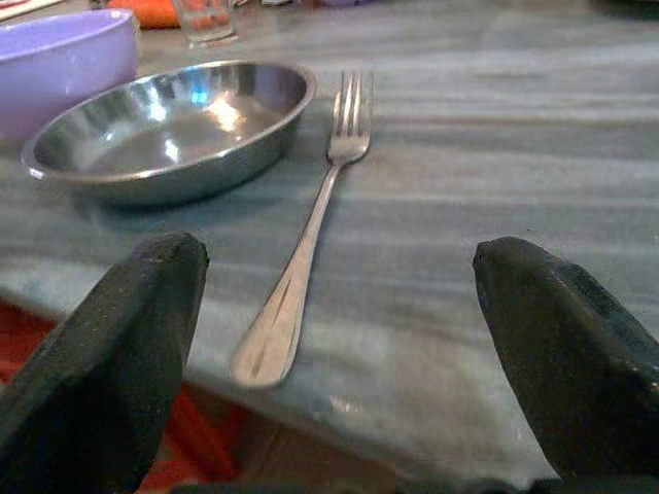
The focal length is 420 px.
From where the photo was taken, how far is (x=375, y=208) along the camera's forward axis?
0.583 feet

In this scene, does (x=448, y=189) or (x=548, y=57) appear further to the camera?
(x=548, y=57)

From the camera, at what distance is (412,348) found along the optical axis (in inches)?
4.78

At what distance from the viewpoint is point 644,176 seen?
0.17 metres

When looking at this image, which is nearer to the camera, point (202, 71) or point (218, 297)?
point (218, 297)

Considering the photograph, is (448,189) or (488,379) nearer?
(488,379)

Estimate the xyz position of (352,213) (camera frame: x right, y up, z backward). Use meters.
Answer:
(0.011, 0.012, -0.178)

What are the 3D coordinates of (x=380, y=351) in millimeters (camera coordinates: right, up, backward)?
(16, -33, -122)

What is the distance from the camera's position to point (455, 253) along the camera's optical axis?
149 millimetres

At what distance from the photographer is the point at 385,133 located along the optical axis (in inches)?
9.11

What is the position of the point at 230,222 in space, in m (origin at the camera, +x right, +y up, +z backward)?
(-0.043, 0.008, -0.186)

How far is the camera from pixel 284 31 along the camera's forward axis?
493mm

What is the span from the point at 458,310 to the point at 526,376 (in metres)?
0.05

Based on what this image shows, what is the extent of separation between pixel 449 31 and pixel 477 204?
0.28 meters

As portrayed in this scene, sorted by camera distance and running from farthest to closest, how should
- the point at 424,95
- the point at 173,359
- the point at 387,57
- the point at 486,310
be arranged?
the point at 387,57 > the point at 424,95 > the point at 486,310 > the point at 173,359

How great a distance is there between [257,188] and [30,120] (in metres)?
0.17

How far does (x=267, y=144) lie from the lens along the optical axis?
194 millimetres

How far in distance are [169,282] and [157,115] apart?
0.23m

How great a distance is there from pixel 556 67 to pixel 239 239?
0.24 metres

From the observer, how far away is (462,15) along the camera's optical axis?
1.380ft

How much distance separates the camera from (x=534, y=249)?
8.7 cm

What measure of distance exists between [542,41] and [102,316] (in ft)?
1.19

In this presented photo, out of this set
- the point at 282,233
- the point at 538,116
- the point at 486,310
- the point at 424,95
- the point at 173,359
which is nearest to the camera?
the point at 173,359
